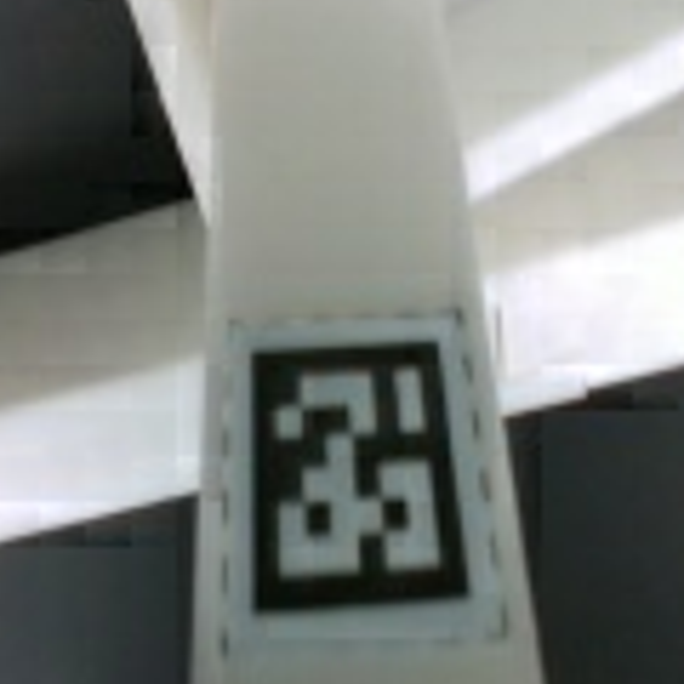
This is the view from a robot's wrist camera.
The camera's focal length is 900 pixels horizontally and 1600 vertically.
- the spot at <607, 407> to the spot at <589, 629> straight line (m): 0.049
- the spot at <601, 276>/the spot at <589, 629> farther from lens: spot at <589, 629>
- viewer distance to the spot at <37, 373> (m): 0.183
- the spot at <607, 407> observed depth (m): 0.216
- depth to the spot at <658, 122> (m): 0.167
